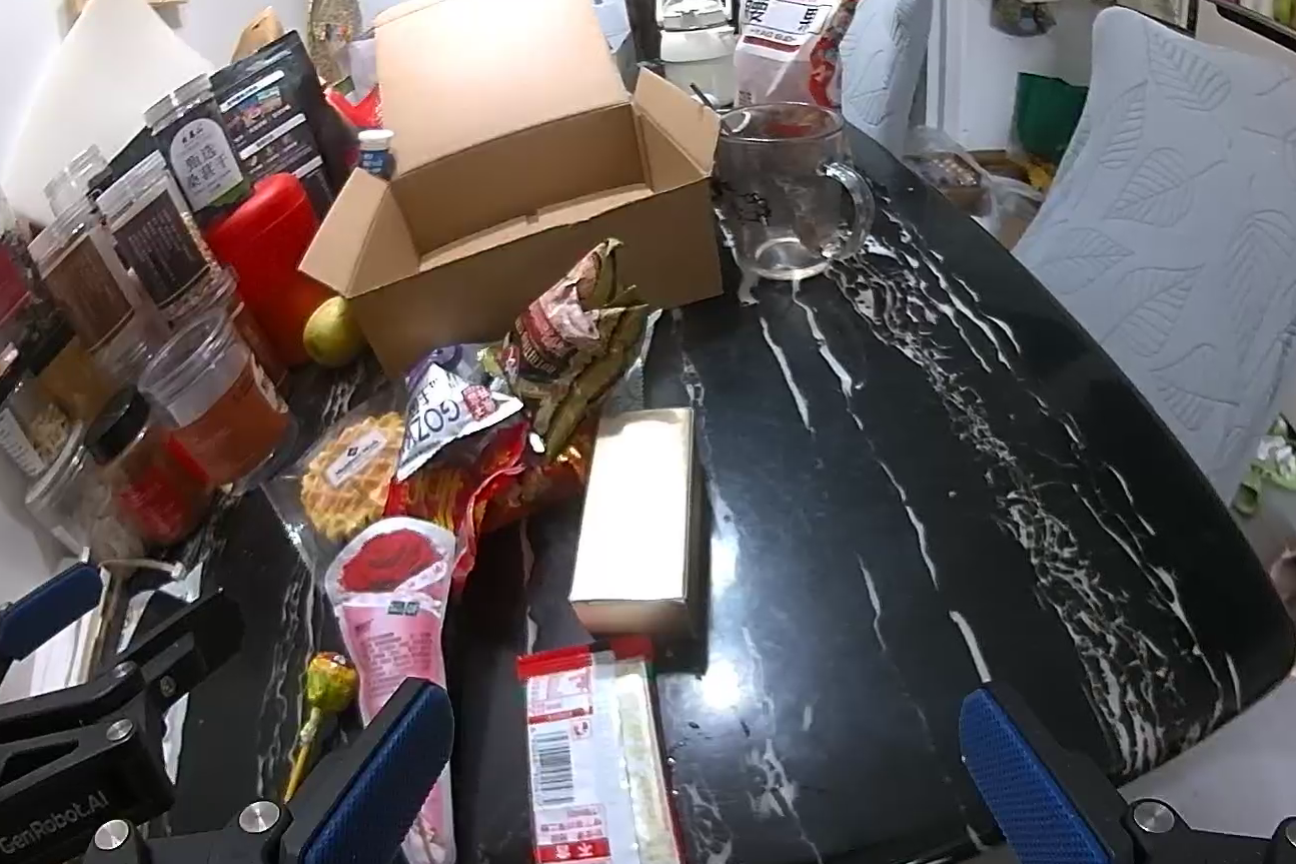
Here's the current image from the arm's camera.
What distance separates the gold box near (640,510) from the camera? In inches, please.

around 9.8in

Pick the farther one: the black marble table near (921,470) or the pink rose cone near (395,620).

the black marble table

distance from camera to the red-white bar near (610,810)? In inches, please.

around 7.9in

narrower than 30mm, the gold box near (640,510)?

no

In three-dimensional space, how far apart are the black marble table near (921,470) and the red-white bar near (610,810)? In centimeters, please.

around 21.0cm

